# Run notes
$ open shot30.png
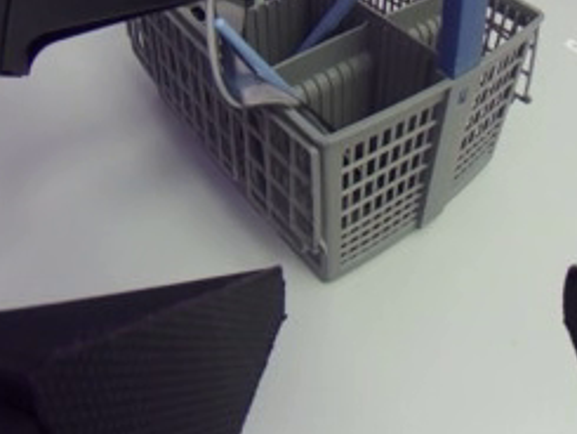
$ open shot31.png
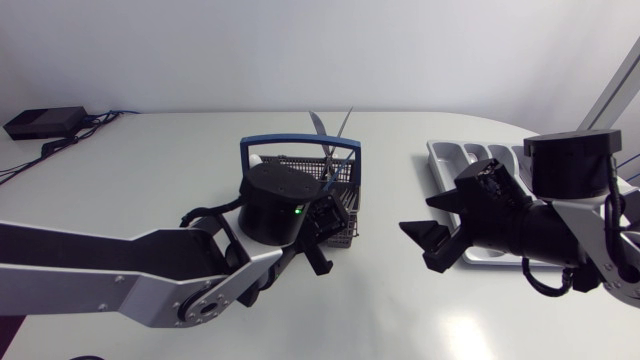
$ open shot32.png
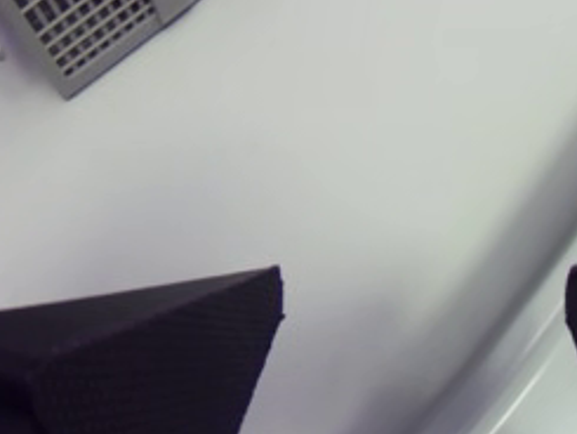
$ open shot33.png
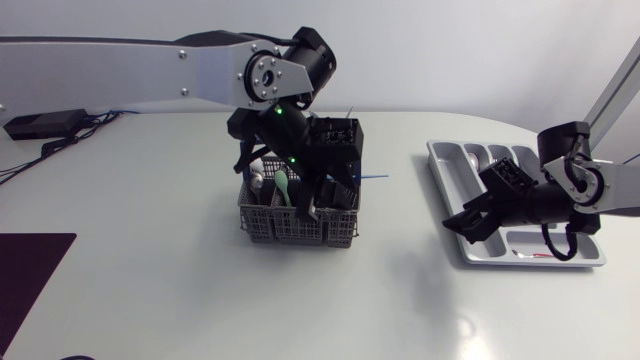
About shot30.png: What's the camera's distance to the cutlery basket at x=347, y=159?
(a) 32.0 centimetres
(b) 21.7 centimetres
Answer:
b
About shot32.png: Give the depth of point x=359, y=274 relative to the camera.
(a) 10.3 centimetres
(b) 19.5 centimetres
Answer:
b
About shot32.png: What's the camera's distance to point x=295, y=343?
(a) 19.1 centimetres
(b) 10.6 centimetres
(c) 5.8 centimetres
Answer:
a
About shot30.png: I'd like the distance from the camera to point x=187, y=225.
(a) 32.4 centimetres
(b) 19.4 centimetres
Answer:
a
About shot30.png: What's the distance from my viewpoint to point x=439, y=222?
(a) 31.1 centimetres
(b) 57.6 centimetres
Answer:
a
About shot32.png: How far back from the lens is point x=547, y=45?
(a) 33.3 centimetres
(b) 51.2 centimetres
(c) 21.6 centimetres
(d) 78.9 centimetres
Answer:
c
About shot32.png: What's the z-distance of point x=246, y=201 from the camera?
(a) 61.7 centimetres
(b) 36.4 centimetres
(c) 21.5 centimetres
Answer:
c
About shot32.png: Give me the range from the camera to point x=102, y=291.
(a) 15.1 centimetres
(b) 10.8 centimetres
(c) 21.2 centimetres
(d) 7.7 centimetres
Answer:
c
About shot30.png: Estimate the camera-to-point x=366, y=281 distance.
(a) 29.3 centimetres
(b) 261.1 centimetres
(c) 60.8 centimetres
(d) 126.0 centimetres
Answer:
a
